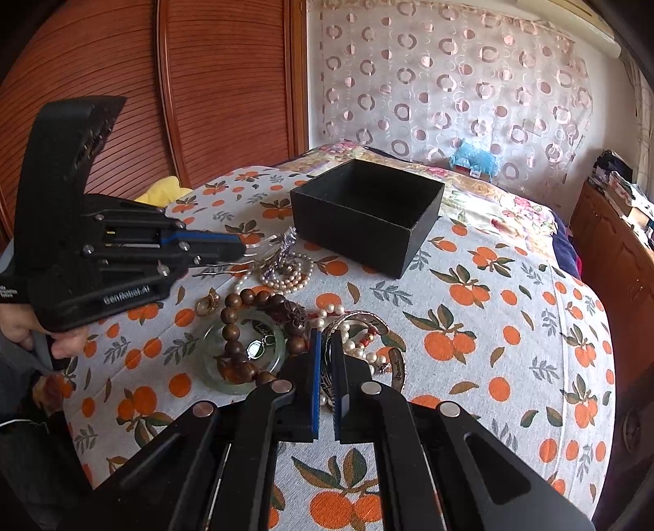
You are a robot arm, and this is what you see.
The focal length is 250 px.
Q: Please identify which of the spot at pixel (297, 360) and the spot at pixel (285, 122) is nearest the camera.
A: spot at pixel (297, 360)
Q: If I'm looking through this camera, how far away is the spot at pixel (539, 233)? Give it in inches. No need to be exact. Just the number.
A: 32
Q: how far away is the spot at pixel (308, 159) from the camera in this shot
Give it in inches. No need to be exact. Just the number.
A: 48
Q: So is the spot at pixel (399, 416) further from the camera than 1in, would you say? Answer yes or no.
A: yes
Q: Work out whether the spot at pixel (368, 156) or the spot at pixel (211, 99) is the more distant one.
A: spot at pixel (368, 156)
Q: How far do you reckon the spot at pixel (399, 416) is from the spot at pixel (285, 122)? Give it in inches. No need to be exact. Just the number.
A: 56
